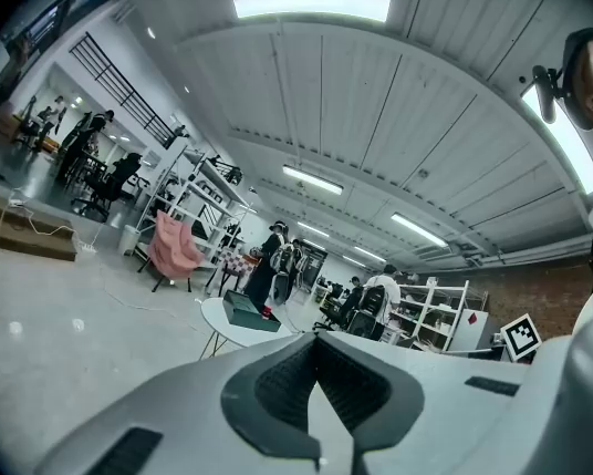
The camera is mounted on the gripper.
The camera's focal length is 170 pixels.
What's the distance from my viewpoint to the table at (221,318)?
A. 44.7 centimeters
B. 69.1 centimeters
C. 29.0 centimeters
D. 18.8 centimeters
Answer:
B. 69.1 centimeters
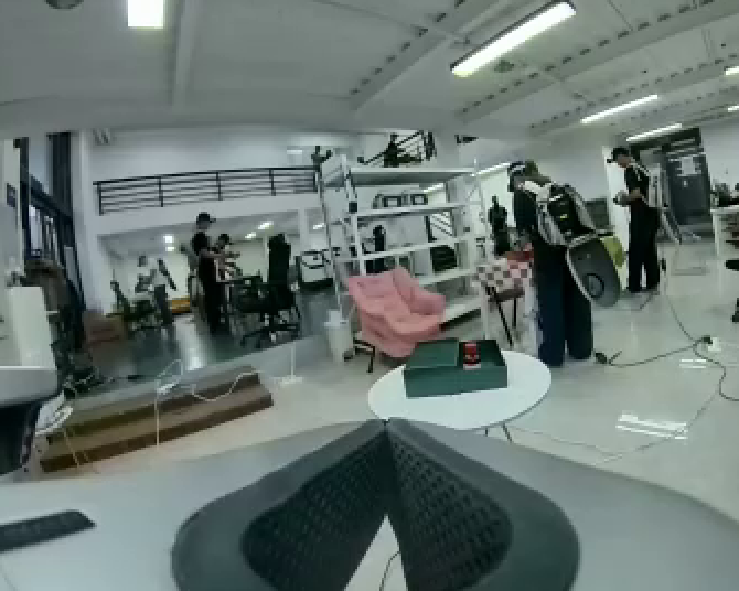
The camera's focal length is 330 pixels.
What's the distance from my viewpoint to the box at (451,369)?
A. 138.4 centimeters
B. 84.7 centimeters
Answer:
B. 84.7 centimeters
